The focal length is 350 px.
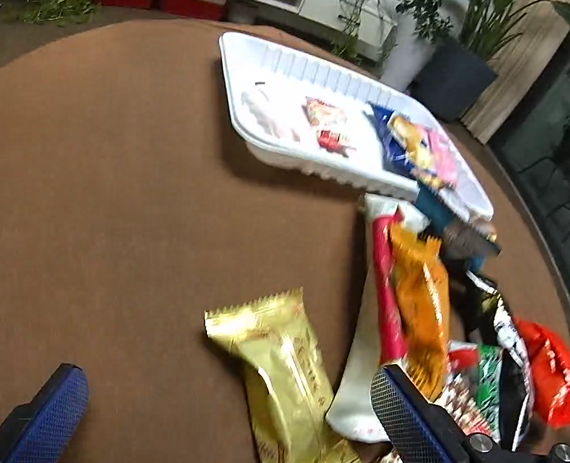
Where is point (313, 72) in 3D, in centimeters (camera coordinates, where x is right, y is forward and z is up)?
(3.9, 38.5, 18.9)

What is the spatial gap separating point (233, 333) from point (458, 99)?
265.1 cm

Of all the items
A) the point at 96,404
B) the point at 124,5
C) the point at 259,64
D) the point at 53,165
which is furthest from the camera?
the point at 124,5

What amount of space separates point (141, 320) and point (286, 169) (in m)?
0.17

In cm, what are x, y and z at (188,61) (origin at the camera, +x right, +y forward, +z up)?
(-9.8, 34.2, 18.9)

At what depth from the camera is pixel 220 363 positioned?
0.16m

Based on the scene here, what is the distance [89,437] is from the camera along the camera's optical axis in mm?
111

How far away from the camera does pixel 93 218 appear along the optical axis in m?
0.18

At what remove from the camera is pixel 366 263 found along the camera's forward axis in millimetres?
253

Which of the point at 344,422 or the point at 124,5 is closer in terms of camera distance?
the point at 344,422

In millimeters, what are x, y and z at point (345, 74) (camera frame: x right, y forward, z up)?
(79, 393, 192)

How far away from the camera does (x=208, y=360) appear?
15.9 centimetres

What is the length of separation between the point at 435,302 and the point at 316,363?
2.93 inches

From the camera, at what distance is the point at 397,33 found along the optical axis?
1.95 m

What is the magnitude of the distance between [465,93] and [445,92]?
0.17 m

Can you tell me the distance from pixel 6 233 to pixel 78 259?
1.88 inches

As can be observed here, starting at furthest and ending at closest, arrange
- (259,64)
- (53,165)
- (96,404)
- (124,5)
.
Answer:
(124,5), (259,64), (53,165), (96,404)

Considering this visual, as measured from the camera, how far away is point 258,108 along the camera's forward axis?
28.8 cm

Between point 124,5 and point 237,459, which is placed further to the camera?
point 124,5

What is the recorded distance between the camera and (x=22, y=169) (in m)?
0.17

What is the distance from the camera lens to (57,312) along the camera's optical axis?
0.14m

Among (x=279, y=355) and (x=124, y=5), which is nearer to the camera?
(x=279, y=355)

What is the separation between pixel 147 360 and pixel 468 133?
3044 mm
